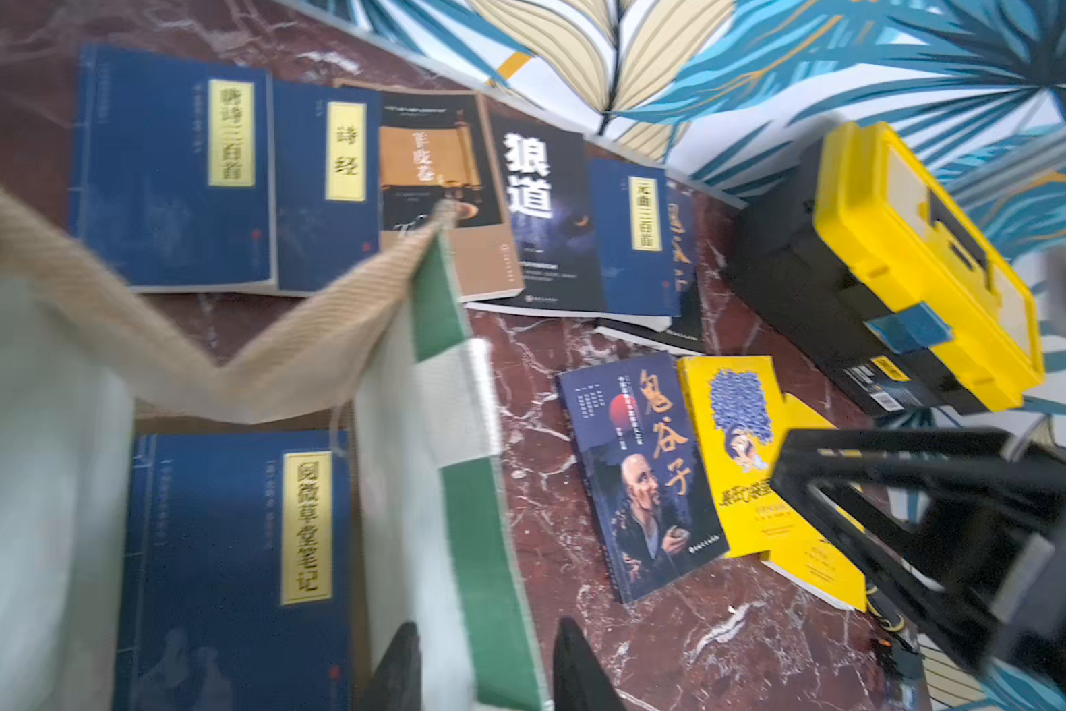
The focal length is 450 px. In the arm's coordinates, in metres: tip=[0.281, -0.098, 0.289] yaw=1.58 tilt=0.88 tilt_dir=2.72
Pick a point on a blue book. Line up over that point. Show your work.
Blue book: pixel (170, 184)
Going straight down, the gripper lands at: (317, 566)
Error right in the image: about -0.129 m
Error up in the image: about 0.251 m
Image right, in the arm's axes = (cos(yaw), sin(yaw)) = (cos(1.58), sin(1.58)) = (-0.009, 1.000)
Image up, in the arm's axes = (-sin(yaw), cos(yaw)) = (-1.000, -0.009)
Move = error right * image right + error up * image up = -0.129 * (-0.009, 1.000) + 0.251 * (-1.000, -0.009) = (-0.250, -0.131) m
New position = tip + move = (0.281, -0.098) + (-0.250, -0.131) = (0.031, -0.229) m
Distance to move = sqrt((-0.250)^2 + (-0.131)^2) = 0.282 m
Lined up before the move (within 0.02 m)? 0.282 >= 0.02, so no
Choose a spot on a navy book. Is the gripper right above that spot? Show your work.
Navy book: pixel (625, 403)
Going straight down, the gripper lands at: (317, 566)
Error right in the image: about 0.287 m
Error up in the image: about 0.140 m
Image right, in the arm's axes = (cos(yaw), sin(yaw)) = (cos(1.58), sin(1.58)) = (-0.009, 1.000)
Image up, in the arm's axes = (-sin(yaw), cos(yaw)) = (-1.000, -0.009)
Move = error right * image right + error up * image up = 0.287 * (-0.009, 1.000) + 0.140 * (-1.000, -0.009) = (-0.143, 0.286) m
New position = tip + move = (0.281, -0.098) + (-0.143, 0.286) = (0.138, 0.188) m
Distance to move = sqrt((-0.143)^2 + 0.286^2) = 0.320 m
Lined up (within 0.02 m)? 0.320 >= 0.02, so no
